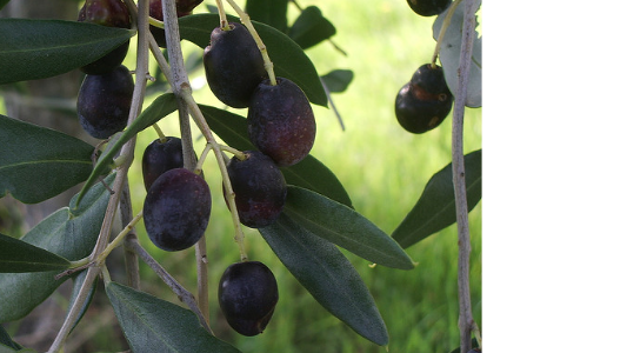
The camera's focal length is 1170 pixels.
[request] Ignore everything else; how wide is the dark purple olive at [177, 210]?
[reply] 1.7 cm
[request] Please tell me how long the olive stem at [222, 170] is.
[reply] 4.5 cm
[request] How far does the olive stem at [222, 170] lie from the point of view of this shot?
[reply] 29.3 cm
